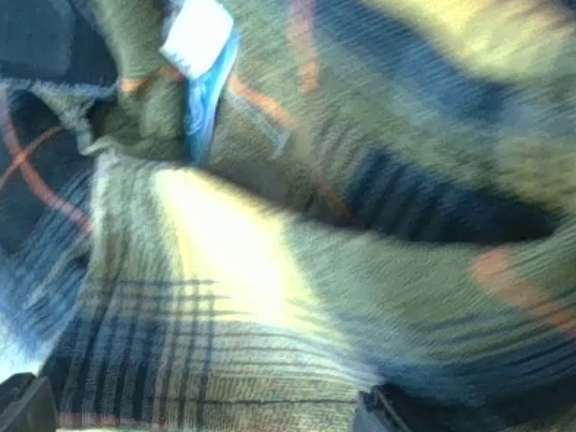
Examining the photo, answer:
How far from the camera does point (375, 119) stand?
0.151 meters

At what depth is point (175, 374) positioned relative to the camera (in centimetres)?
17.2

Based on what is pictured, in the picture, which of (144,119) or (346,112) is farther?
(144,119)

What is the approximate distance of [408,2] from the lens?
0.138 m

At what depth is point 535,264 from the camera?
0.423 feet

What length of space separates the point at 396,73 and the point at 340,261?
0.029 meters

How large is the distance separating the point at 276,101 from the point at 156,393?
5.7cm

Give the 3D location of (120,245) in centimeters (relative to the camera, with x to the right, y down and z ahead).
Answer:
(-3.4, 0.6, 18.7)

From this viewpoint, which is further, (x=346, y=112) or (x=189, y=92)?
(x=189, y=92)

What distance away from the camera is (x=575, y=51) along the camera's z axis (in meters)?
0.125

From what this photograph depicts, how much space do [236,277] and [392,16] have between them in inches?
2.10

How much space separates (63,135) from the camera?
0.735 feet

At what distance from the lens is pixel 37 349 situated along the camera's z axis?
22.0cm

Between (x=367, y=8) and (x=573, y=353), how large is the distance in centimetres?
5.7

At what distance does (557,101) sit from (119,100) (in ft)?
0.325

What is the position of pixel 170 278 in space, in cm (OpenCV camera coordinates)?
(-2.3, 1.2, 17.9)

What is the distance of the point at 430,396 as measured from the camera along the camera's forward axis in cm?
14.2

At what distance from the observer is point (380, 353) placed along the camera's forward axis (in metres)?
0.144

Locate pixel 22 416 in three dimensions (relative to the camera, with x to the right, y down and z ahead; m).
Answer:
(-0.036, 0.027, 0.123)
